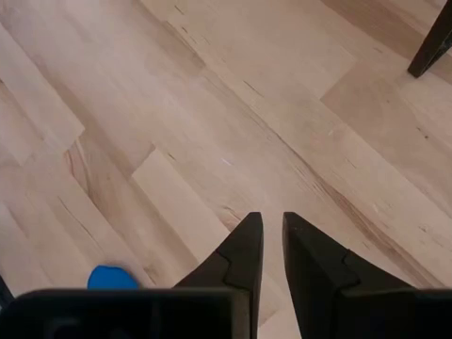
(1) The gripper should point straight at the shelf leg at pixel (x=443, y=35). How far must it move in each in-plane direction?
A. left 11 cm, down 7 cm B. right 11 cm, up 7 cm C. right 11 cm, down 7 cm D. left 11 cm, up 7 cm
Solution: B
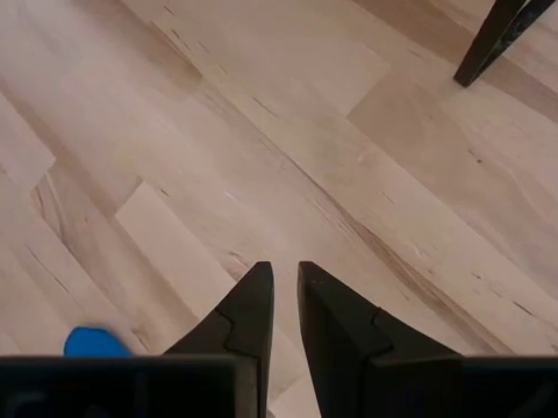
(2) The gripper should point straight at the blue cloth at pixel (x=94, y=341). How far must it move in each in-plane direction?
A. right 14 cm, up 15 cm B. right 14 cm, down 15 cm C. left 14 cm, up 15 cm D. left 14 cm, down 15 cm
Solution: D
